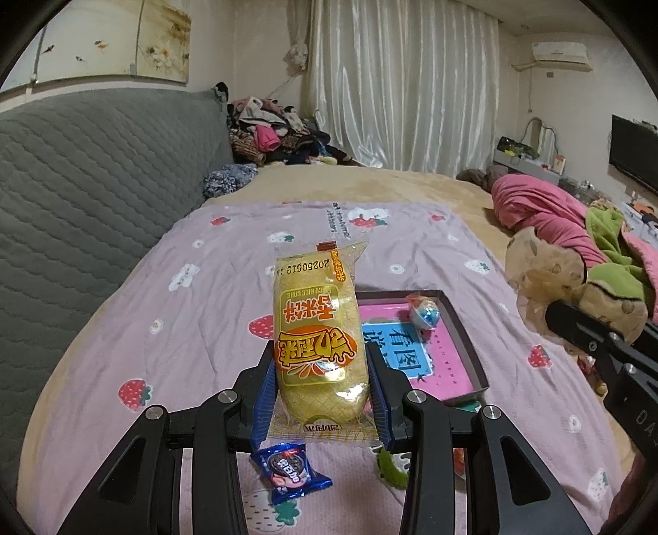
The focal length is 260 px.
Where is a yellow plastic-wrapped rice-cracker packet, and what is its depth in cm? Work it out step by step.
Location: (318, 338)
Opposite edges: (274, 336), (362, 335)
Apparent size = sqrt((362 - 274)**2 + (336 - 335)**2) = 88 px
Physical size ~ 3.7 cm
Depth = focal length * physical size / apparent size = 260 * 3.7 / 88 = 10.9 cm
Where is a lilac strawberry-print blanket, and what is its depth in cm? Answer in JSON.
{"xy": [174, 338], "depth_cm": 38.4}
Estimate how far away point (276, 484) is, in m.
0.207
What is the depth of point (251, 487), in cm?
21.4
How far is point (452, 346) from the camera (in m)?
0.390
